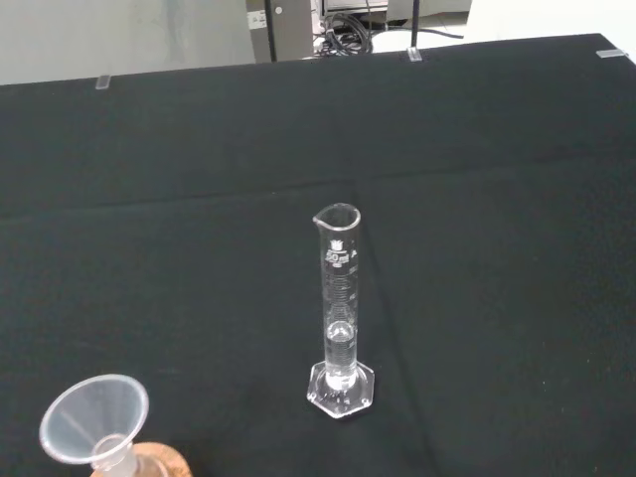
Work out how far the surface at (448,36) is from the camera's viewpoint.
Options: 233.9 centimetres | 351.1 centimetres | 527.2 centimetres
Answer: 233.9 centimetres
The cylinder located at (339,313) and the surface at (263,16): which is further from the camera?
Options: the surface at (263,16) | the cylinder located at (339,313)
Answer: the surface at (263,16)
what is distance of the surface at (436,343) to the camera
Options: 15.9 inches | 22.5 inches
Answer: 22.5 inches
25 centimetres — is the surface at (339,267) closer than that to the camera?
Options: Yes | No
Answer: No
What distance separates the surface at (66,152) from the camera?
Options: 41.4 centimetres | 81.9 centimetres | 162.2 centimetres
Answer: 81.9 centimetres
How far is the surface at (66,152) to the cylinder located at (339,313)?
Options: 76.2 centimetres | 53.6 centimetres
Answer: 53.6 centimetres
